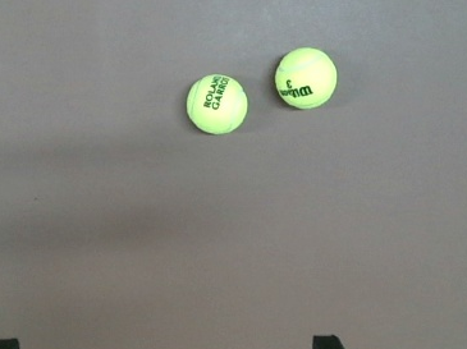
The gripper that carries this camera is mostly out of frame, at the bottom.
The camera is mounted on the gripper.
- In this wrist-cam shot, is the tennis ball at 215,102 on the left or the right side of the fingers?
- right
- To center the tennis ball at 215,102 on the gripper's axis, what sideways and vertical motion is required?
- Move 3.1 cm right and 8.4 cm up.
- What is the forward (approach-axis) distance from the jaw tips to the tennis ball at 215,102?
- Roughly 38.7 cm ahead of the tips.
